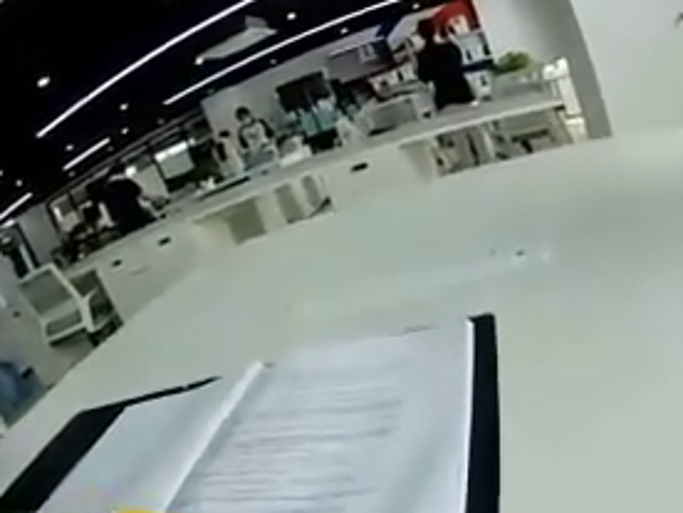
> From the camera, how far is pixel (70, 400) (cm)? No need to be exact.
63
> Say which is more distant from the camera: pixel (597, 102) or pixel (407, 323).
pixel (597, 102)
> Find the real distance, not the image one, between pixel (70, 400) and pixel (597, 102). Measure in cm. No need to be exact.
274
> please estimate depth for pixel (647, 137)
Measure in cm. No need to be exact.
88
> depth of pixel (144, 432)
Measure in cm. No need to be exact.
43
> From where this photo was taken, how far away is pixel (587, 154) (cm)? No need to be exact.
87
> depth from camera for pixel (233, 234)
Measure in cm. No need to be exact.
313
